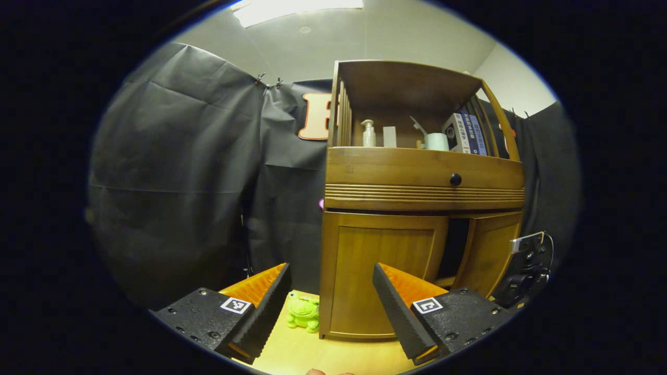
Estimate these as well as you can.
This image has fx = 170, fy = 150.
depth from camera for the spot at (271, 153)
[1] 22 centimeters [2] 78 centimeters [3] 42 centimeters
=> 2
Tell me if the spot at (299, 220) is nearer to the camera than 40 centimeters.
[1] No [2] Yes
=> 1
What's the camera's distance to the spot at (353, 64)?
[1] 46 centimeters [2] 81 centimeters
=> 1
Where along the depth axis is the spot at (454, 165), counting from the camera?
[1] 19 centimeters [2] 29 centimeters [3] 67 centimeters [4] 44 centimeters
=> 2
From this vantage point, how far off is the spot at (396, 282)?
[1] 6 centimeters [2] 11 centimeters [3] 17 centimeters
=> 2
